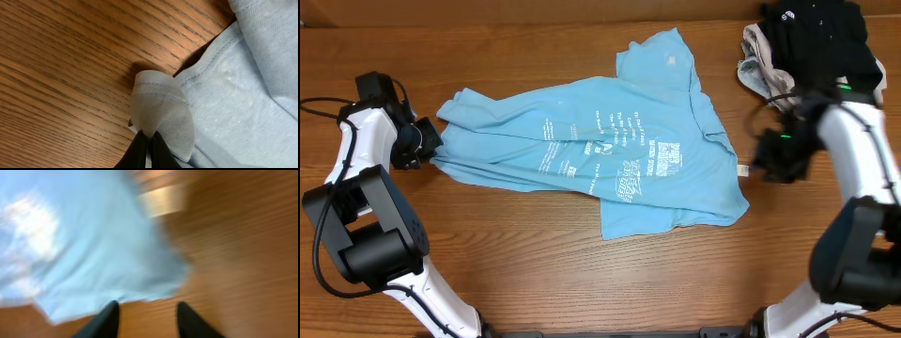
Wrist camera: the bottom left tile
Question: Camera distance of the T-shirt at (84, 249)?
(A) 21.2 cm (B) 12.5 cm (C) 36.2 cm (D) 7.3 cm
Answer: A

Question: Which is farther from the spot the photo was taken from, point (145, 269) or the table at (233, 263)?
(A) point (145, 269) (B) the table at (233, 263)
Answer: A

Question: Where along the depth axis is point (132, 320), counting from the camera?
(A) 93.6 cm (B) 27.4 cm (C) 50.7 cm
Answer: B

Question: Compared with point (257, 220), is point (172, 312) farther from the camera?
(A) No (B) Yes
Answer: B

